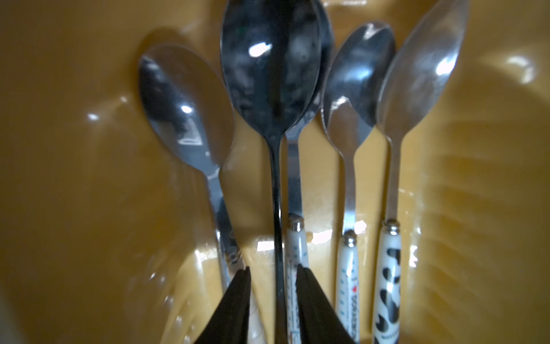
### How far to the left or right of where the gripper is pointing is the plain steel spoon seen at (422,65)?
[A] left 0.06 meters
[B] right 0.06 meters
[B]

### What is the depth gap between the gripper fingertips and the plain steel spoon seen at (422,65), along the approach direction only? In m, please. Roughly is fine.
0.03 meters

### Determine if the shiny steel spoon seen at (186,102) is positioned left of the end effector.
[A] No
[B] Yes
[B]

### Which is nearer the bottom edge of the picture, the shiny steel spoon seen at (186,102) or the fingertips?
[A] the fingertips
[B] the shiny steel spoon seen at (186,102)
[A]

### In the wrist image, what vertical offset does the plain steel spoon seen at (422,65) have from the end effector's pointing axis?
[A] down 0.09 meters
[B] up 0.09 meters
[B]

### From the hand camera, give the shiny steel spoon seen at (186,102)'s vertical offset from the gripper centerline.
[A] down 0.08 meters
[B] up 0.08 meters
[B]

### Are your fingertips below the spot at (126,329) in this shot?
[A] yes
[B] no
[B]

